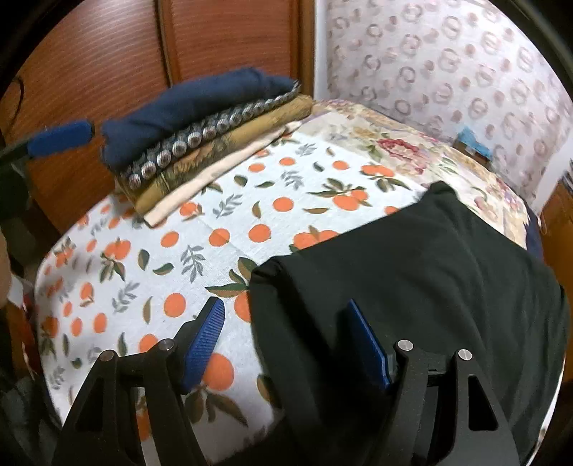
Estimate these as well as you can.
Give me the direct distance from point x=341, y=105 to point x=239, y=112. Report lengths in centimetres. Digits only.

108.9

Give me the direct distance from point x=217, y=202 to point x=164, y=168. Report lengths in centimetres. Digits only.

6.6

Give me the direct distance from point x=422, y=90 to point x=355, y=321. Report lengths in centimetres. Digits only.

192.5

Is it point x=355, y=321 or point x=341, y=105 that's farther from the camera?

point x=341, y=105

